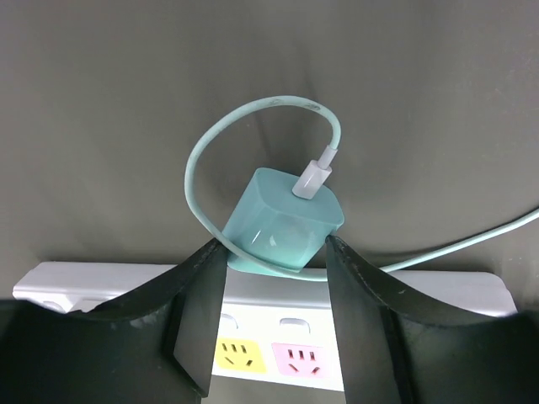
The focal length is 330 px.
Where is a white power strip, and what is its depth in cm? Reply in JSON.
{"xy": [268, 311], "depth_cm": 17.3}
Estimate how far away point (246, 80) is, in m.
0.139
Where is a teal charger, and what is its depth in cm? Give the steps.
Pixel: (281, 227)
Edge pixels: (243, 195), (324, 240)
Size in the image = sqrt((324 - 243)**2 + (240 - 195)**2) = 93 px
True size ~ 4.0 cm
Depth = focal length * true size / size in the image = 330 * 4.0 / 93 = 14.2 cm
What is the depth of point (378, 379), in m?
0.071
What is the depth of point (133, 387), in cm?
6.1
